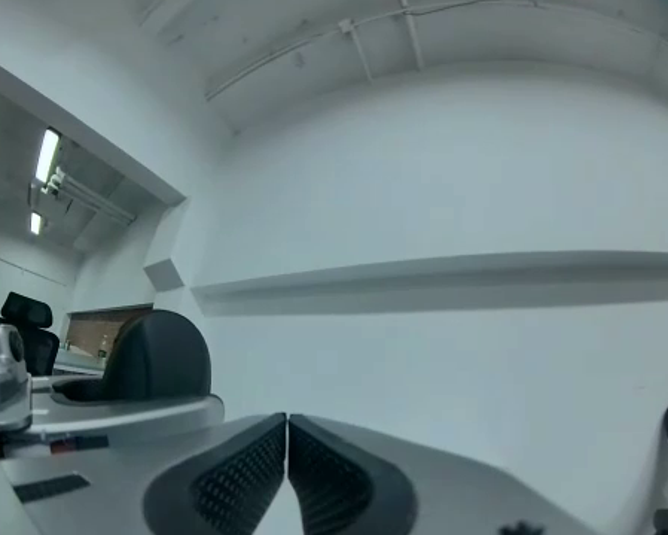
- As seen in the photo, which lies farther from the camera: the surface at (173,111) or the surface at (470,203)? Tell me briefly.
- I think the surface at (173,111).
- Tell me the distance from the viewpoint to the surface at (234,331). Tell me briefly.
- It's roughly 44 inches from the lens.
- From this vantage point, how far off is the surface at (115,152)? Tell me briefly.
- Its depth is about 40 inches.
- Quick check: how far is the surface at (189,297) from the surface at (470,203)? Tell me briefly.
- Roughly 62 inches in a straight line.
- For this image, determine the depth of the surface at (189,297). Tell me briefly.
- 48 inches or so.
